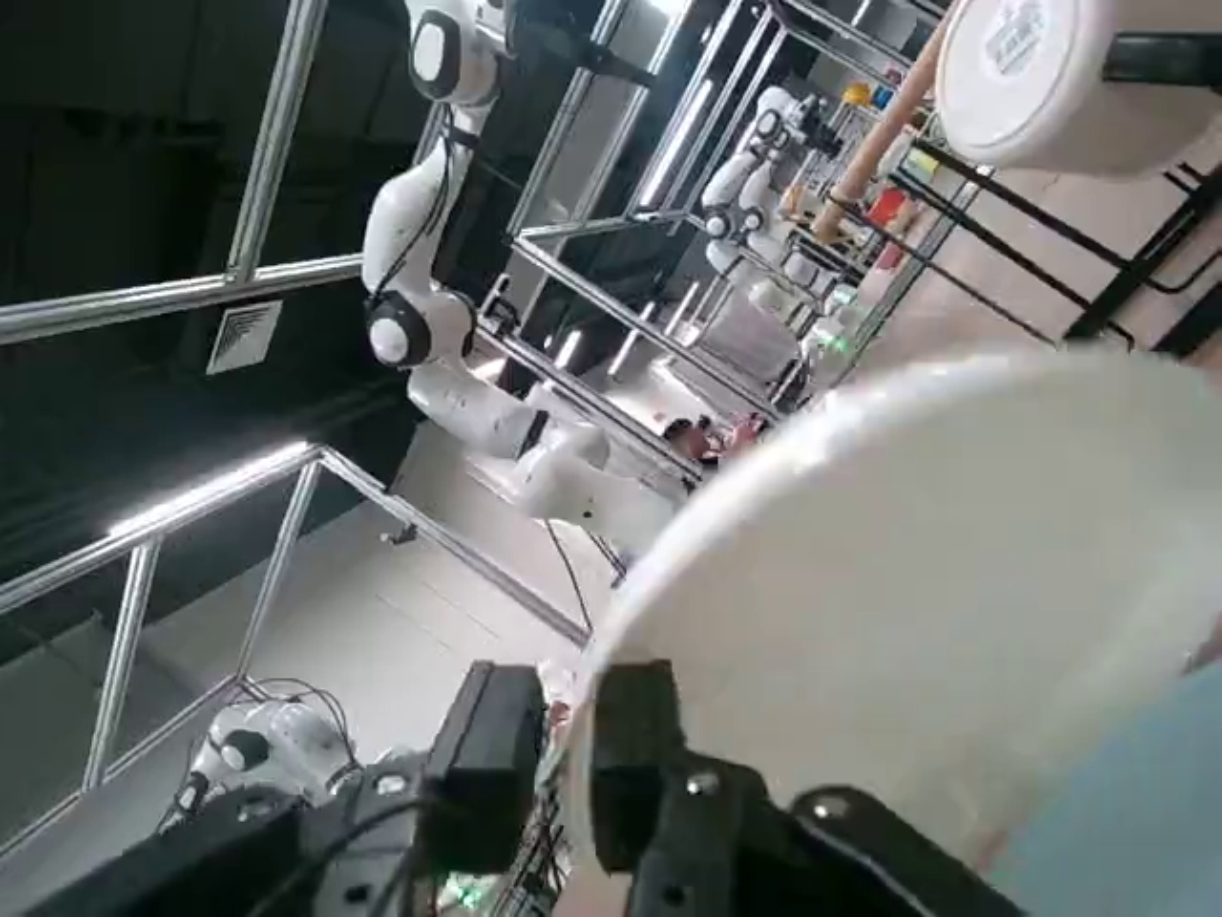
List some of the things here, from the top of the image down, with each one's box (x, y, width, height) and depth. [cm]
- white plastic container: [936, 0, 286, 176]; 29.5 cm
- black metal rack: [894, 139, 328, 201]; 40.2 cm
- white air vent: [206, 300, 77, 74]; 413.1 cm
- light blue object: [989, 665, 233, 252]; 16.5 cm

